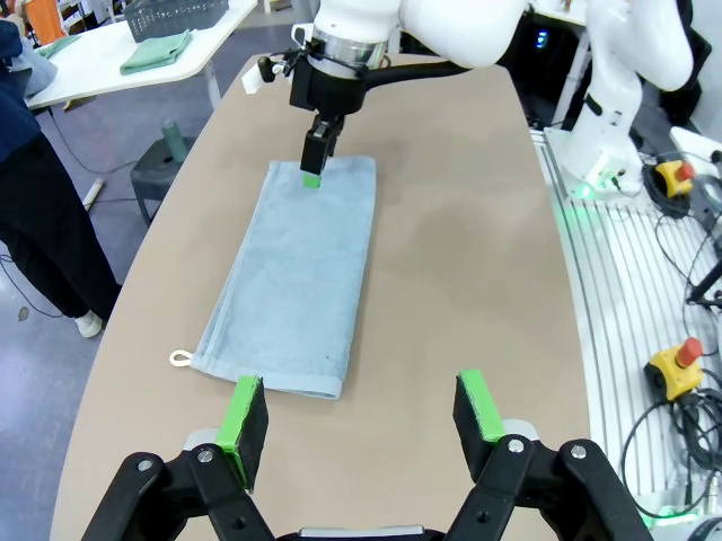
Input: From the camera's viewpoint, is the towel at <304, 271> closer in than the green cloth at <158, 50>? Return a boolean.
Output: True
